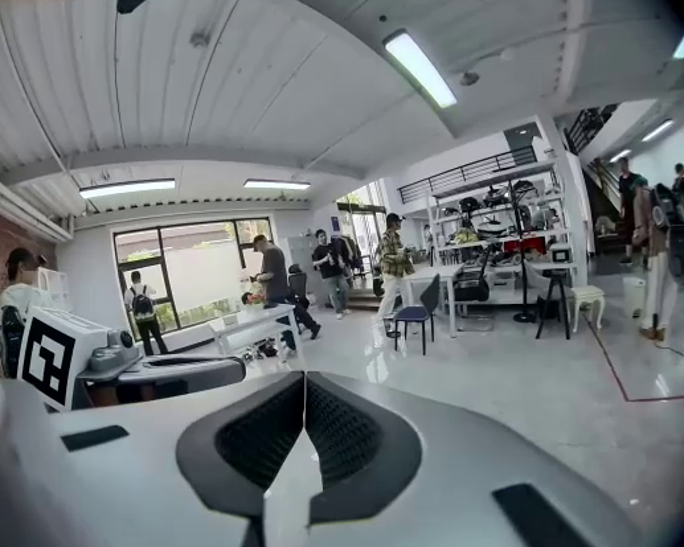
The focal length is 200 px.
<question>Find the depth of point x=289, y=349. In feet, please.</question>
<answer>8.7</answer>
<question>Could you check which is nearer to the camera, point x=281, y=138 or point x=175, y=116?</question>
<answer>point x=175, y=116</answer>
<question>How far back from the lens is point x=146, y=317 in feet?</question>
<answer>7.5</answer>
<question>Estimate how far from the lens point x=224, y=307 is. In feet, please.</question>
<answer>13.1</answer>
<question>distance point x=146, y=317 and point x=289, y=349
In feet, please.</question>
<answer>8.1</answer>
